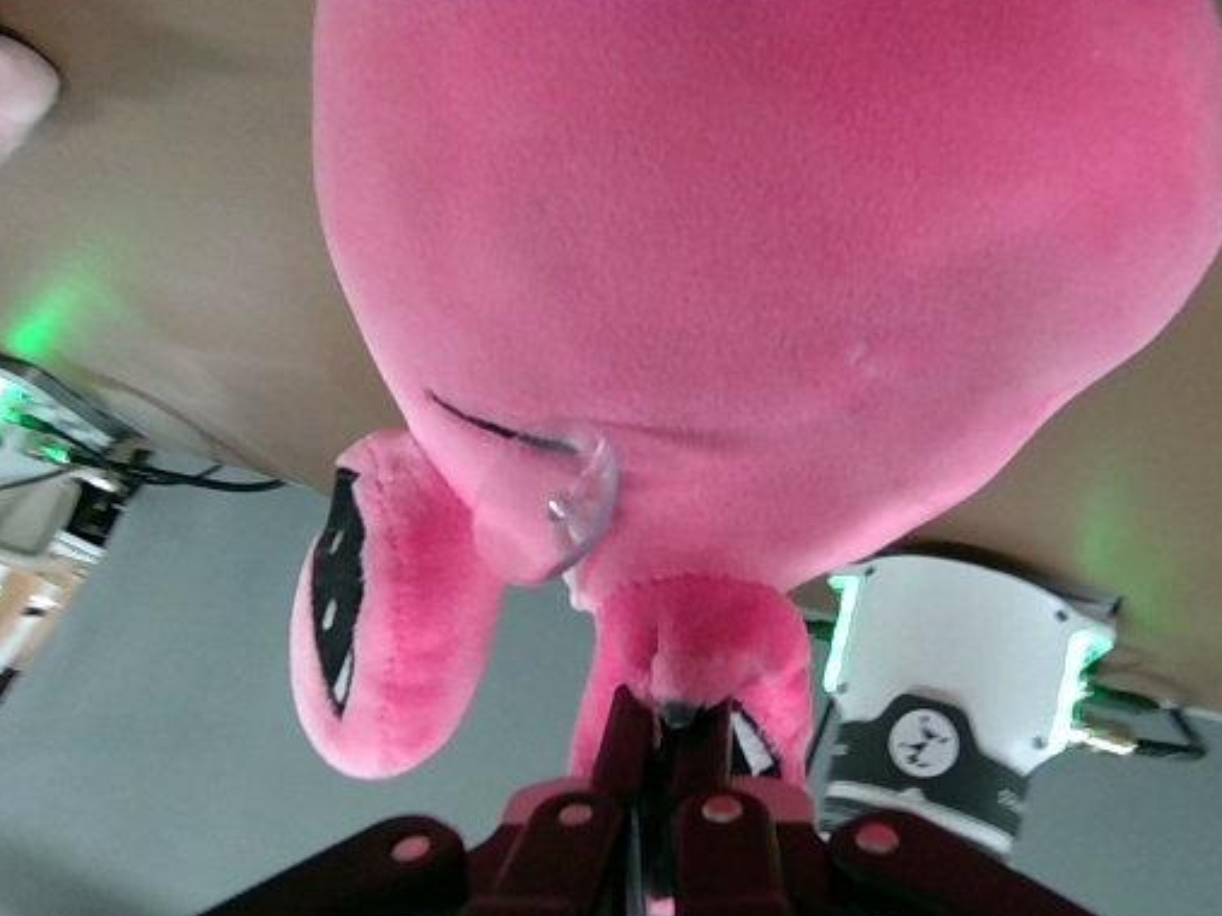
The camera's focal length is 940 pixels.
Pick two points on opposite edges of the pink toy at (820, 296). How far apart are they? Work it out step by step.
Actual span ≈ 14.3 cm
Edges: (344, 291), (1183, 300)
Apparent span = sqrt((1183 - 344)^2 + (300 - 291)^2) = 839 px
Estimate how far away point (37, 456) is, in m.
1.000
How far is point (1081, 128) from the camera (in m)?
0.142
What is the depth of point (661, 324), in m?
0.143
